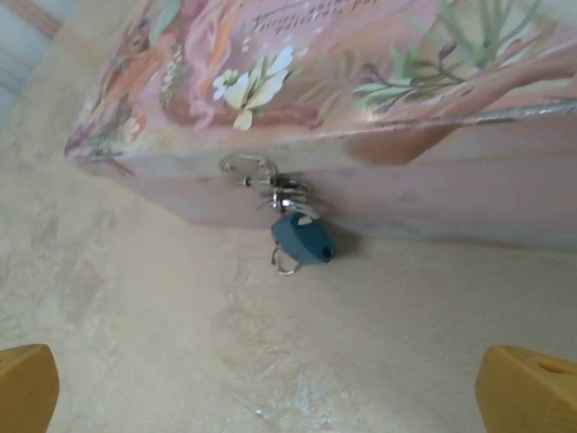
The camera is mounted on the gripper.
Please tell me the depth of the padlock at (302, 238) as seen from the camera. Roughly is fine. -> The depth is 17 cm.
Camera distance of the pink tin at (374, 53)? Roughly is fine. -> About 11 cm from the camera.
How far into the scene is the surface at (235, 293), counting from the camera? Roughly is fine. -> Estimated at 22 cm.
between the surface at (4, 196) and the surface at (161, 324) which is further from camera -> It's the surface at (4, 196).
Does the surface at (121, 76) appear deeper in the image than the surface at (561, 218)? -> Yes
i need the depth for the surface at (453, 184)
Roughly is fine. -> It's about 12 cm away.
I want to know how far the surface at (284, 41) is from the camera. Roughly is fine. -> It's about 14 cm away.
